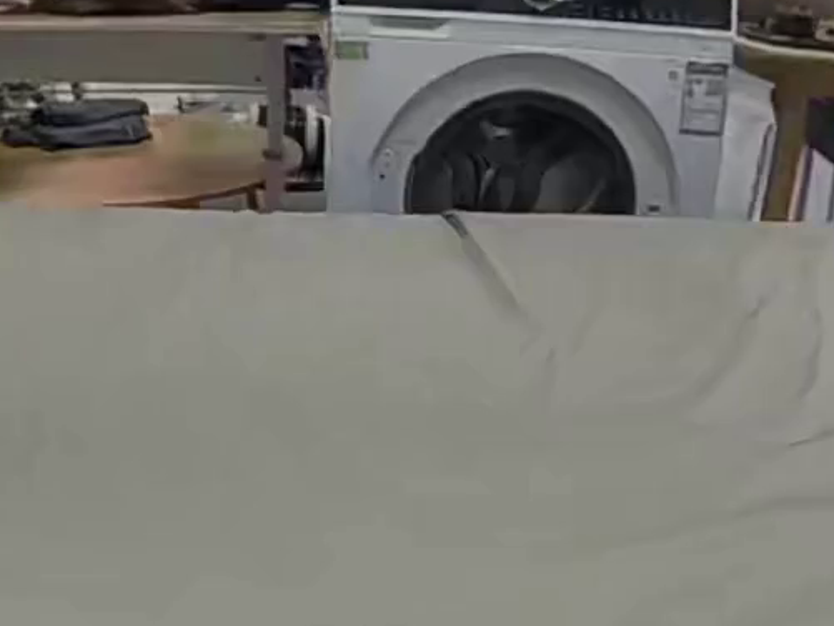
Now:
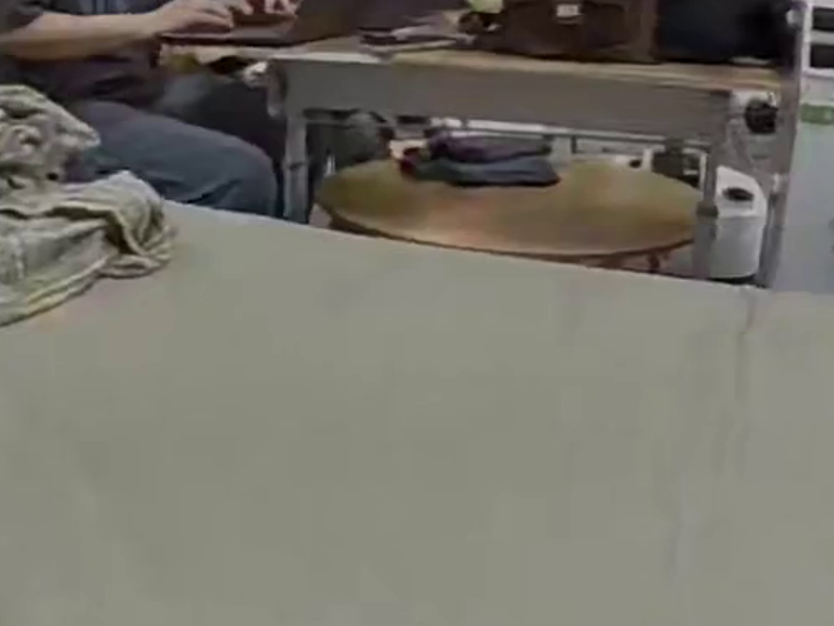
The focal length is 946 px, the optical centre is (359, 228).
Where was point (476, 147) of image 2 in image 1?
[75, 111]
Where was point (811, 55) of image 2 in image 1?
out of view
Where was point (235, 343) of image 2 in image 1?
out of view
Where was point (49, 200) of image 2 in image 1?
out of view
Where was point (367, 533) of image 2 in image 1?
out of view
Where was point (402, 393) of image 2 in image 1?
out of view
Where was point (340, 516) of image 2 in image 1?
out of view
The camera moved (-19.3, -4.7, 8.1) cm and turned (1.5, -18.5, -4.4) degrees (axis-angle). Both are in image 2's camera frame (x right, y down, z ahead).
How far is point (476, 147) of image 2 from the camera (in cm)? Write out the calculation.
Match in image 1: (75, 111)
Lens distortion: too large to triangulate
Depth ≈ 202.0 cm
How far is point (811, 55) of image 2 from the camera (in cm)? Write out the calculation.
Match in image 1: out of view, so can't triangulate
Depth ≈ 117.0 cm
